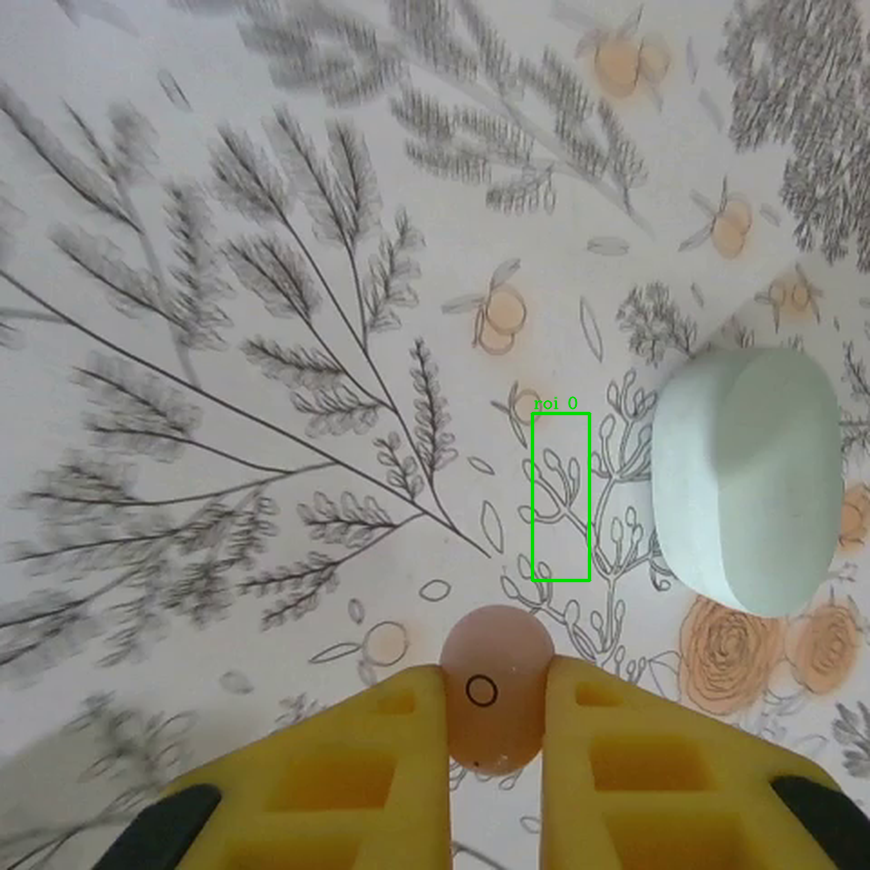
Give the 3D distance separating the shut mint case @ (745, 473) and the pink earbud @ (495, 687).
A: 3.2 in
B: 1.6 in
A
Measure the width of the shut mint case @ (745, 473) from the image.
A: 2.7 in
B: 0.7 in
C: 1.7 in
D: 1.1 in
C
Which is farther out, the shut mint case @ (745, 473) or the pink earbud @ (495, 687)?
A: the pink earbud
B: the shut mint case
B
